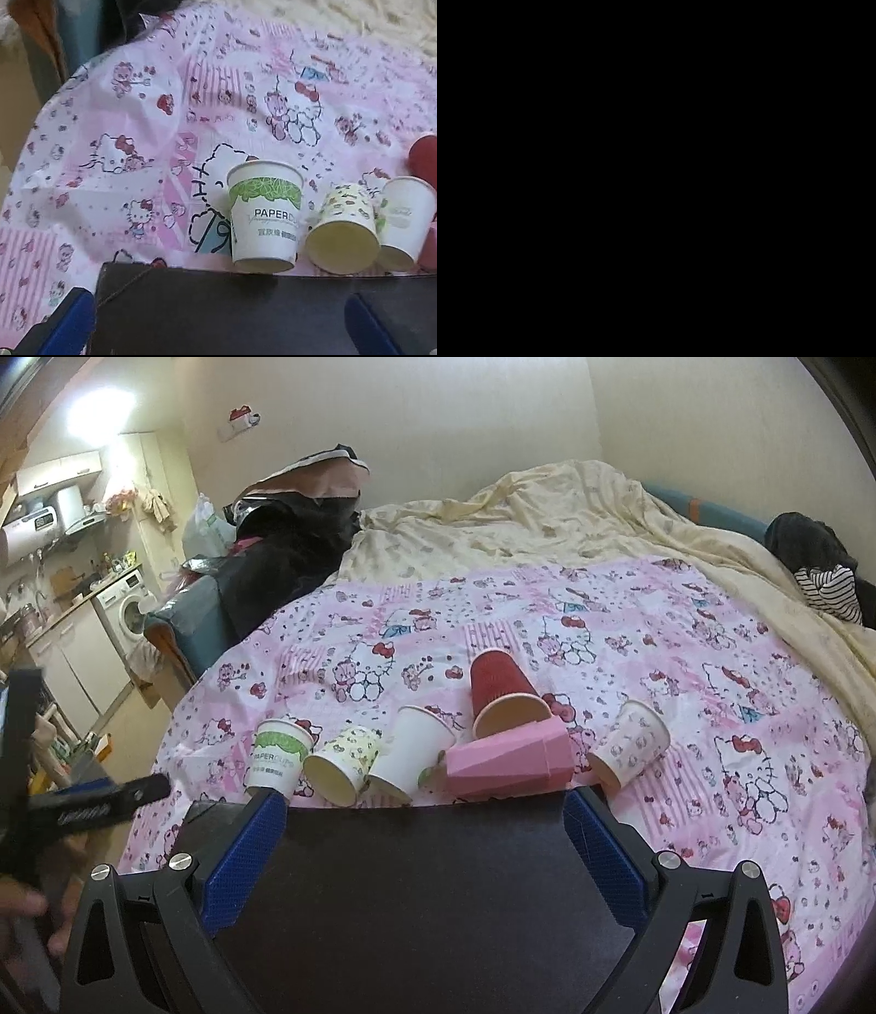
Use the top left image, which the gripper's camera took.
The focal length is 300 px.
Query: Between the yellow patterned cup near x=342, y=229 and the plain white cup near x=407, y=225, what's the distance?
Options: 7.7cm | 15.3cm
Result: 7.7cm
Query: The surface at x=251, y=235 and the surface at x=206, y=145: distance?
Options: 15.3cm | 33.4cm
Result: 15.3cm
Query: What's the range from the camera to the plain white cup near x=407, y=225?
Options: 13.6cm | 25.3cm
Result: 25.3cm
Query: How far does the green-printed paper cup near x=265, y=217 lie from the point of view of this shot?
Options: 49.2cm | 23.8cm
Result: 23.8cm
Query: Of the two, the yellow patterned cup near x=342, y=229 and the surface at x=96, y=21, which one is farther back?
Options: the yellow patterned cup near x=342, y=229 | the surface at x=96, y=21
Result: the surface at x=96, y=21
